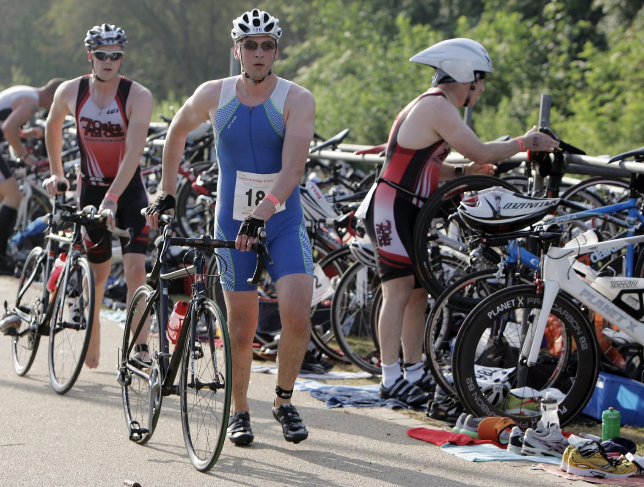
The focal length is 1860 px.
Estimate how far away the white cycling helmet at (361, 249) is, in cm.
1312.5
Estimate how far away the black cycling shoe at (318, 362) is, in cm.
1402.3
